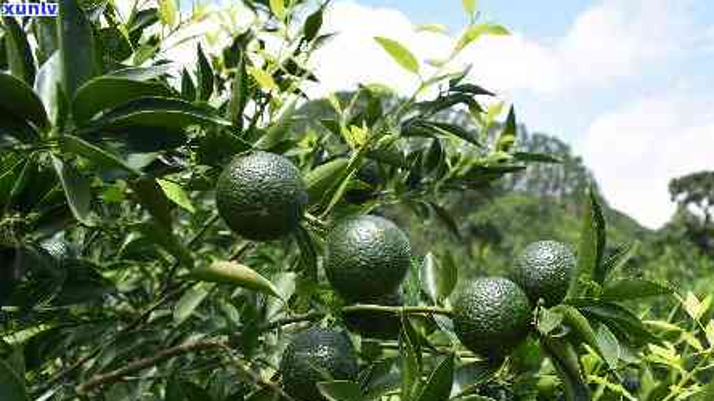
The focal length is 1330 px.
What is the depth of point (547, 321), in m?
0.801
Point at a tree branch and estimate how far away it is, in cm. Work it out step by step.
Pixel: (146, 363)
Endpoints: (77, 388), (215, 340)
Span in pixels = √((215 - 77)² + (388 - 340)²) = 146 px
Actual span ≈ 10.2 cm
Depth = focal length · actual span / span in pixels = 1330 · 10.2 / 146 = 92.9 cm
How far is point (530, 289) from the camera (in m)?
0.834
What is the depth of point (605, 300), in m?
0.808
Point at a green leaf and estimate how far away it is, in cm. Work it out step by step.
Pixel: (158, 114)
Endpoints: (95, 121), (227, 121)
Span in pixels = 227 - 95 = 132 px
Actual span ≈ 7.5 cm
Depth = focal length · actual span / span in pixels = 1330 · 7.5 / 132 = 75.6 cm
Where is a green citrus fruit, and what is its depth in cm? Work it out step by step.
Pixel: (260, 196)
Endpoints: (228, 164), (294, 228)
Span in pixels = √((294 - 228)² + (228 - 164)²) = 92 px
Actual span ≈ 5.6 cm
Depth = focal length · actual span / span in pixels = 1330 · 5.6 / 92 = 81.0 cm
